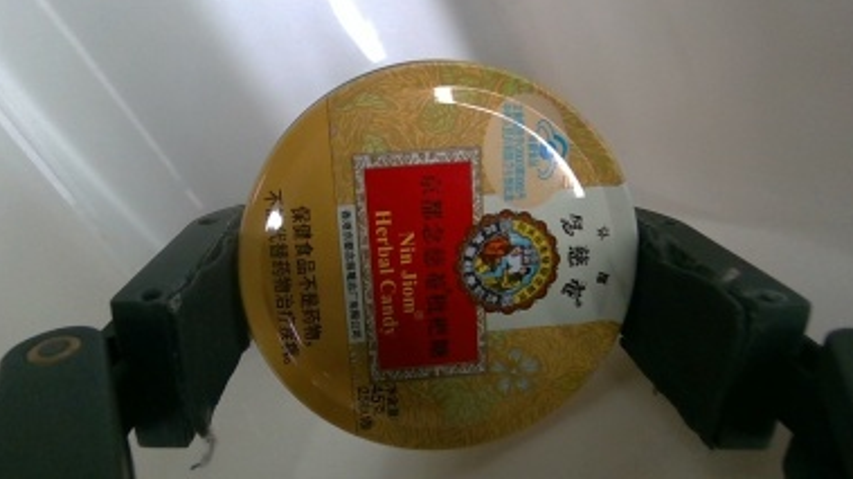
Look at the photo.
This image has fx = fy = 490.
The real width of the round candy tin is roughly 7 cm.
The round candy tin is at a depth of 8 cm.
